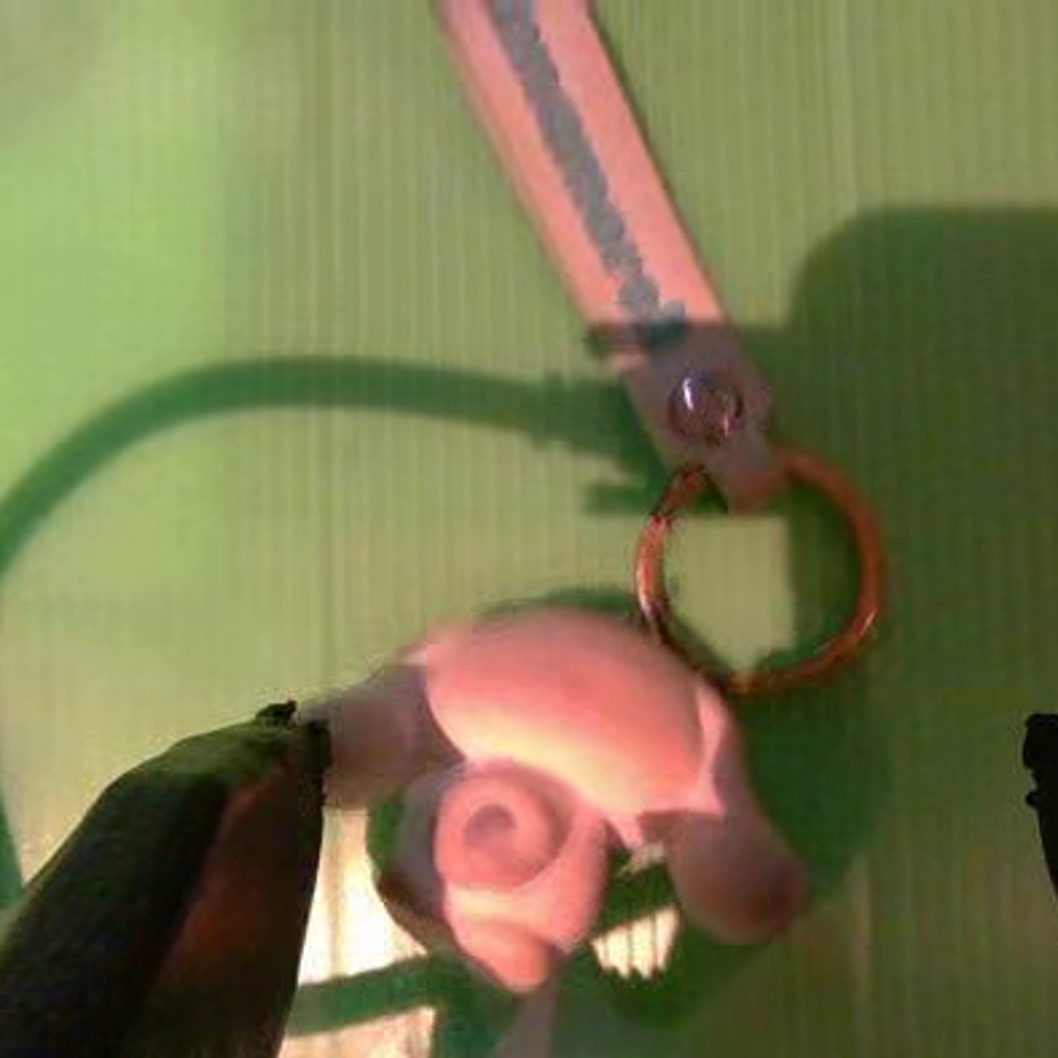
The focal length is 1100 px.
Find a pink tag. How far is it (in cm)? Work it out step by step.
Pixel: (535, 65)
Edges: (562, 270), (679, 215)
Size in pixels = √((679 − 562)² + (270 − 215)²) = 129 px
True size ≈ 1.4 cm
Depth = focal length × true size ÷ size in pixels = 1100 × 1.4 ÷ 129 = 11.9 cm
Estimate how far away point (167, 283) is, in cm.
12.6
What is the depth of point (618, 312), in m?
0.12
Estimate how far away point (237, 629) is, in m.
0.12
